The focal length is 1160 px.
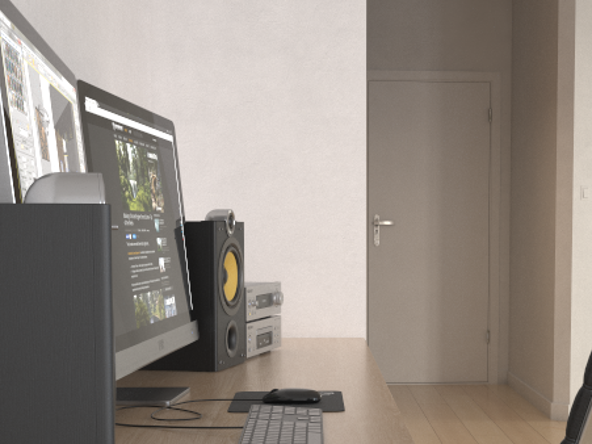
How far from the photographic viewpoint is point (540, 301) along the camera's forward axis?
6.80 metres

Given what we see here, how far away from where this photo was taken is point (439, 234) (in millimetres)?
7913

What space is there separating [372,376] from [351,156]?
1.04 meters

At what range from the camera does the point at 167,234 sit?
2318mm

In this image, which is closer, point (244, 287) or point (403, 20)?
point (244, 287)

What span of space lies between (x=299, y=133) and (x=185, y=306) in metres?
1.05

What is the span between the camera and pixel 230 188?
11.0 feet

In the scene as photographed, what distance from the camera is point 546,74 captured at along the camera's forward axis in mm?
6699

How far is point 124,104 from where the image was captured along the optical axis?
209 centimetres

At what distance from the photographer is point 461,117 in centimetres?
791

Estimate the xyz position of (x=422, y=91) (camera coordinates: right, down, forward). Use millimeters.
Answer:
(855, -880, 7922)

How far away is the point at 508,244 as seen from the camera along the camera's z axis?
7.90 m

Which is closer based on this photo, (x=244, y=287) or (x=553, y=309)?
(x=244, y=287)

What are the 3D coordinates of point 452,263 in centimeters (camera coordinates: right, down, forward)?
(107, 28, 791)

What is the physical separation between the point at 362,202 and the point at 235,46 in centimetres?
56

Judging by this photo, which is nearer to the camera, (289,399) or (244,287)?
(289,399)

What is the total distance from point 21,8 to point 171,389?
2.44ft

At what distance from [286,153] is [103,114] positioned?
1.43m

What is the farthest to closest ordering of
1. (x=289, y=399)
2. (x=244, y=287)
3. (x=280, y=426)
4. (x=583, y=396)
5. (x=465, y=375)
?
(x=465, y=375) > (x=244, y=287) > (x=289, y=399) > (x=280, y=426) > (x=583, y=396)

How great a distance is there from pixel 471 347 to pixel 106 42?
564 centimetres

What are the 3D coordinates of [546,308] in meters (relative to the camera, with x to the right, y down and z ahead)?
(1.44, 0.49, 6.60)

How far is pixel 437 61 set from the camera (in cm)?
792

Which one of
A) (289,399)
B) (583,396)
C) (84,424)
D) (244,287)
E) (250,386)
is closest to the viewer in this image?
(84,424)
